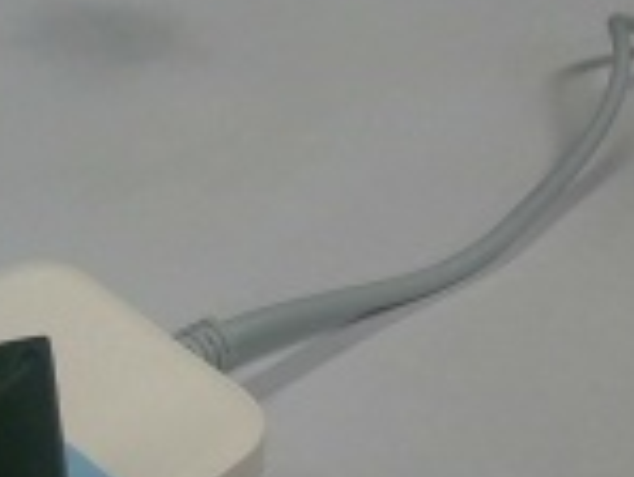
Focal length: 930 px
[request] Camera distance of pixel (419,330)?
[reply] The camera sees pixel (419,330) at a depth of 9.8 inches.
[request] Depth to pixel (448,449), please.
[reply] In camera coordinates, pixel (448,449) has a depth of 8.5 inches.
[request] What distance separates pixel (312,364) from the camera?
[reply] In camera coordinates, pixel (312,364) has a depth of 9.2 inches.
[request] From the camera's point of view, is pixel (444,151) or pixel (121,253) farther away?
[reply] In this photo, of pixel (121,253) and pixel (444,151), the more distant one is pixel (444,151).
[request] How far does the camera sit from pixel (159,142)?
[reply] From where the picture was taken, pixel (159,142) is about 12.0 inches away.
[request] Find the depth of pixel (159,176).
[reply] The distance between the lens and pixel (159,176) is 11.5 inches.
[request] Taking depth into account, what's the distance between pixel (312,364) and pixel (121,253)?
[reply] Pixel (312,364) and pixel (121,253) sit about 2.5 inches from each other.
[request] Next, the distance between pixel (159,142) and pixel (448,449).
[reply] Measured point to point, pixel (159,142) and pixel (448,449) are 5.7 inches apart.
